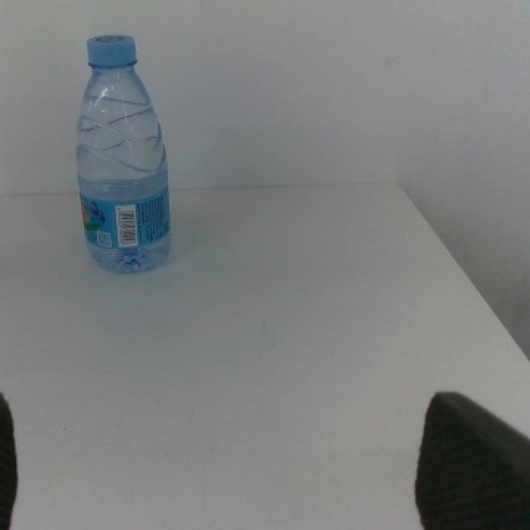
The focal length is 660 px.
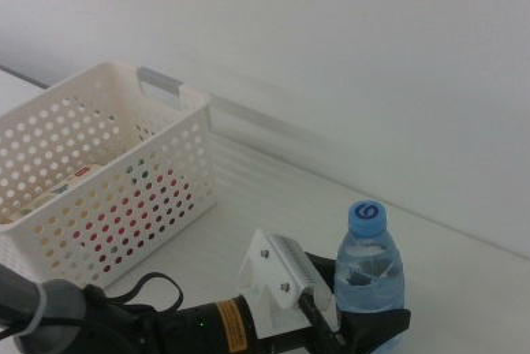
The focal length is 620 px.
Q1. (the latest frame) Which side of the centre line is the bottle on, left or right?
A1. right

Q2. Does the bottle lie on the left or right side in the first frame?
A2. left

